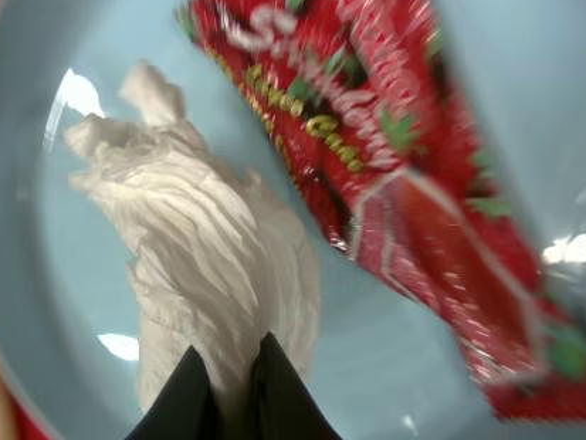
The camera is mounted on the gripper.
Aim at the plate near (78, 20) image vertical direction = up
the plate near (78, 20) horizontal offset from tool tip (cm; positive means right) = -4.2
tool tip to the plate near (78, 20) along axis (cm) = 5.8
